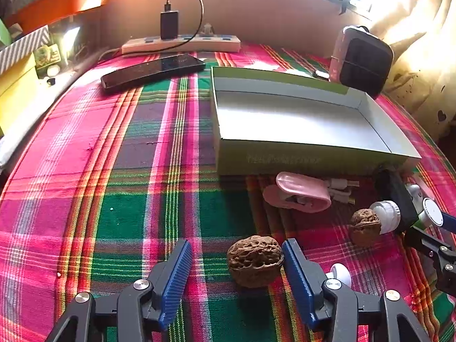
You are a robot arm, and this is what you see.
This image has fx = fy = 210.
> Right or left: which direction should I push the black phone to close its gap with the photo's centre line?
Right
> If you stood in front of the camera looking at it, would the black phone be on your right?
Yes
